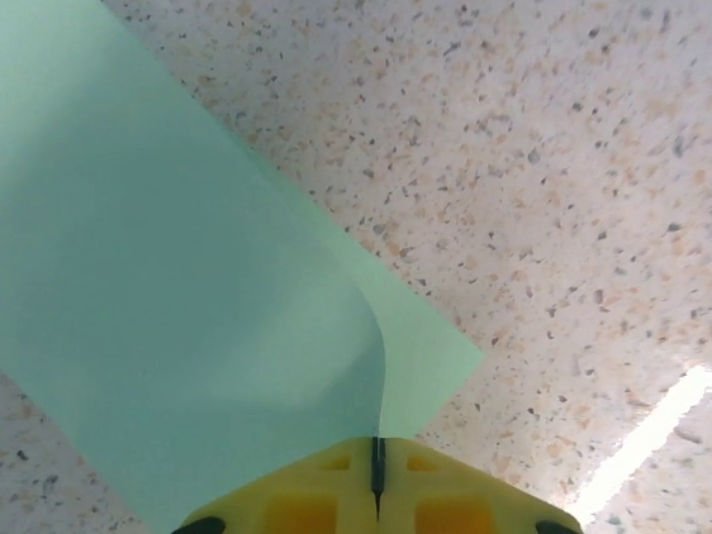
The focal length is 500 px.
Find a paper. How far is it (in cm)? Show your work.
Pixel: (204, 333)
Edges: (24, 389), (246, 148)
Size in the image = sqrt((246 - 24)^2 + (389 - 148)^2) = 328 px
Physical size ≈ 9.6 cm
Distance = focal length * physical size / size in the image = 500 * 9.6 / 328 = 14.6 cm
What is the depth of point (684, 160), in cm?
12.7
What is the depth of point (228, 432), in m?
0.14
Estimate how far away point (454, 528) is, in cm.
7.0
